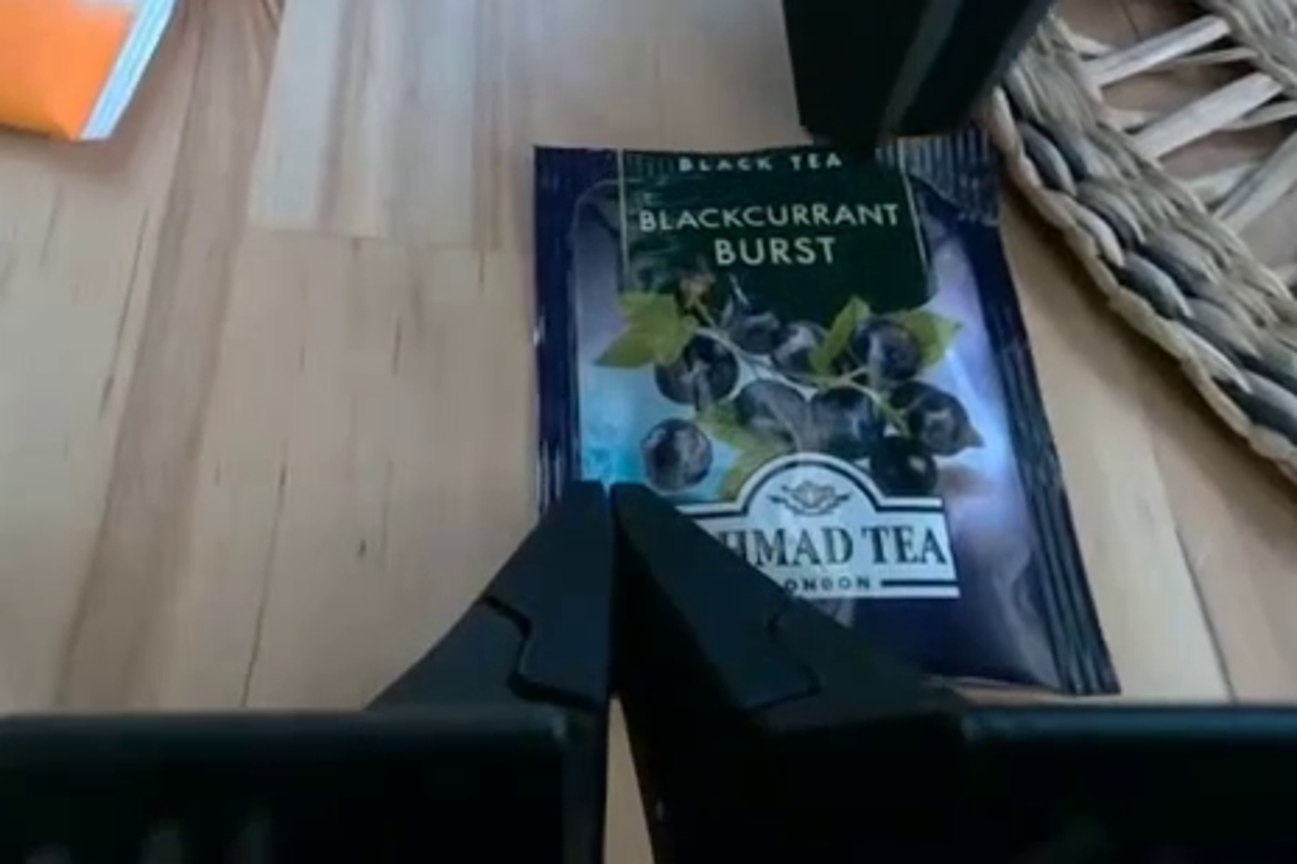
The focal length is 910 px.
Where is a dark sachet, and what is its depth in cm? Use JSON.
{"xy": [786, 362], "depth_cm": 11.5}
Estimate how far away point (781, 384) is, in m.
0.113
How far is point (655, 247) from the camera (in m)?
0.119
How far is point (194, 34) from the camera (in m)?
0.123
